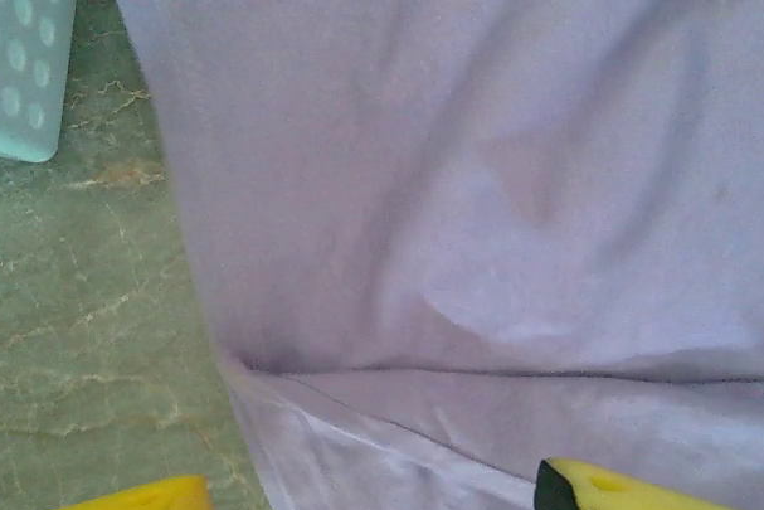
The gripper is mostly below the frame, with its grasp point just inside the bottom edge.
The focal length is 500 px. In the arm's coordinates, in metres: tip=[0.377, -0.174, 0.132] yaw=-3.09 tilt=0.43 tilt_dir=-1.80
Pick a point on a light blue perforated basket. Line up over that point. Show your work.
Light blue perforated basket: at (19, 38)
Spot straight below the gripper: (339, 374)
Gap right in the image ~ -0.106 m
Gap up in the image ~ 0.124 m
Image right, in the arm's axes = (cos(yaw), sin(yaw)) = (cos(-3.09), sin(-3.09)) = (-0.999, -0.052)
Image up, in the arm's axes = (-sin(yaw), cos(yaw)) = (0.052, -0.999)
Move = gap right * image right + gap up * image up = -0.106 * (-0.999, -0.052) + 0.124 * (0.052, -0.999) = (0.112, -0.118) m
New position = tip + move = (0.377, -0.174) + (0.112, -0.118) = (0.489, -0.292) m
Distance to move = sqrt(0.112**2 + (-0.118)**2) = 0.163 m
Already lined up (within 0.02 m)? 0.163 >= 0.02, so no
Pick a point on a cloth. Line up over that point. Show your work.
Cloth: at (477, 223)
Spot straight below the gripper: (339, 374)
Gap right in the image ~ 0.059 m
Gap up in the image ~ 0.063 m
Image right, in the arm's axes = (cos(yaw), sin(yaw)) = (cos(-3.09), sin(-3.09)) = (-0.999, -0.052)
Image up, in the arm's axes = (-sin(yaw), cos(yaw)) = (0.052, -0.999)
Move = gap right * image right + gap up * image up = 0.059 * (-0.999, -0.052) + 0.063 * (0.052, -0.999) = (-0.056, -0.066) m
New position = tip + move = (0.377, -0.174) + (-0.056, -0.066) = (0.321, -0.240) m
Distance to move = sqrt((-0.056)**2 + (-0.066)**2) = 0.087 m
Already lined up (within 0.02 m)? 0.087 >= 0.02, so no
